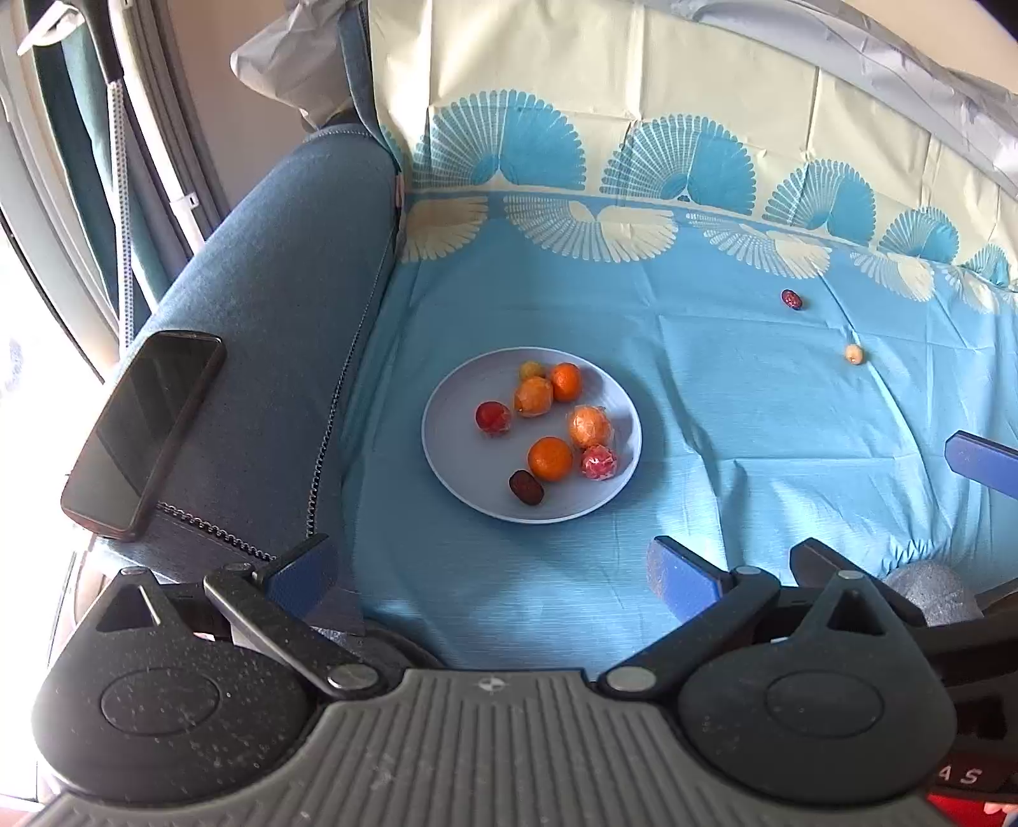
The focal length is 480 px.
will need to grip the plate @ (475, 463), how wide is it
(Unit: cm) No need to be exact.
20 cm.

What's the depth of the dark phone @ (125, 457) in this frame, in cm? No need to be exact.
23 cm.

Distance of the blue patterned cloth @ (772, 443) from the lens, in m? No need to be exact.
0.42 m.

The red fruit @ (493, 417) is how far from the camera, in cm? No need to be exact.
42 cm.

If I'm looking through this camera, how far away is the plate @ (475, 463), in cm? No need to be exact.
41 cm.

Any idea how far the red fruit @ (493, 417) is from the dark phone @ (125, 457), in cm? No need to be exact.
30 cm.

